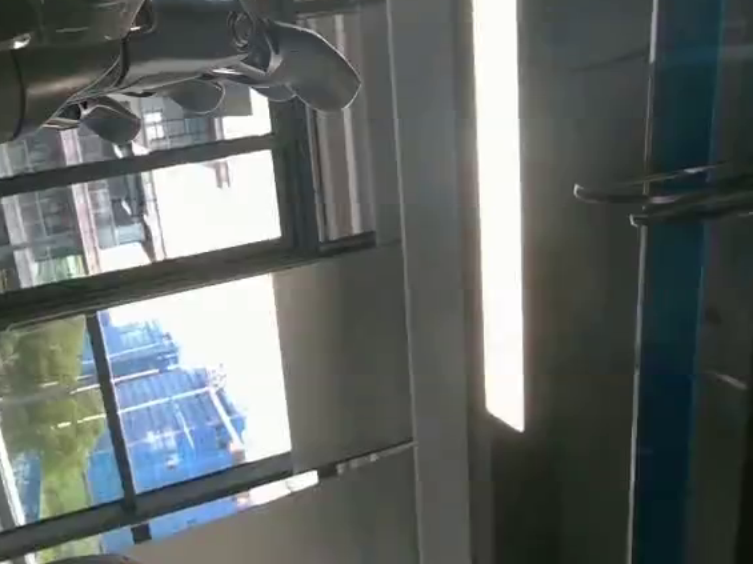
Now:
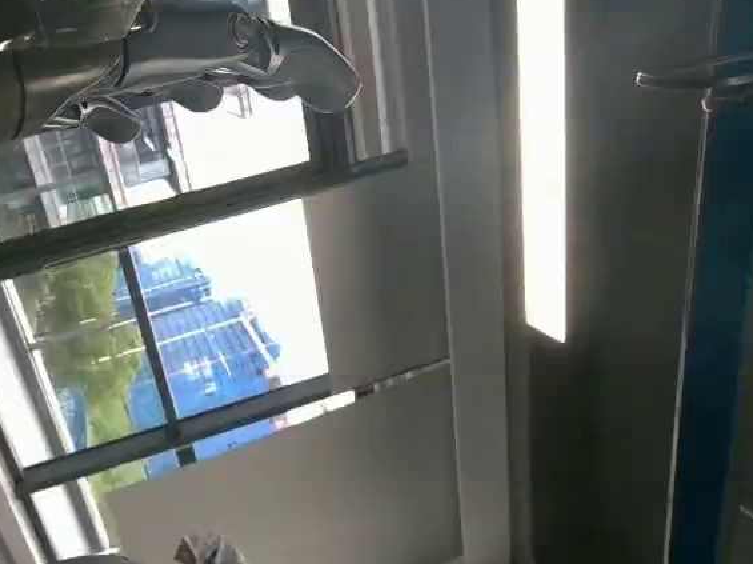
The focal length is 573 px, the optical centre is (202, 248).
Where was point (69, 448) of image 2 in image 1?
[19, 520]
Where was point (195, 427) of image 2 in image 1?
[153, 502]
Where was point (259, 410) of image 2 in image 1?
[221, 486]
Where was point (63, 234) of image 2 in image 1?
[32, 294]
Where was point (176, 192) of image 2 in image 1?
[150, 259]
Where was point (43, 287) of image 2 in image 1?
[7, 346]
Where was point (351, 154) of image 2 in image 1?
[321, 232]
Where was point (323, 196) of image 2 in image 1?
[293, 272]
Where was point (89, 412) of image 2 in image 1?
[45, 480]
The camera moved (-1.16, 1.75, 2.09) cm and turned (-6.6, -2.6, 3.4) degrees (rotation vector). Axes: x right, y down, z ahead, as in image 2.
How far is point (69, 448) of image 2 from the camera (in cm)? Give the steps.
Match in image 1: (19, 520)
Lens distortion: small
With the camera's turn undone = (19, 520) rotated by (6.6, 2.6, -3.4) degrees = (69, 449)
Shift in y = 449 - 448 = 1 px, too small to triangulate
Depth by eye ≈ 306.7 cm
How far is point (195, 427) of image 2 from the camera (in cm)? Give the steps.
Match in image 1: (153, 502)
Lens distortion: small
With the camera's turn undone = (153, 502) rotated by (6.6, 2.6, -3.4) degrees = (193, 428)
Shift in x = 193 - 195 = -2 px, too small to triangulate
Depth by eye ≈ 309.6 cm
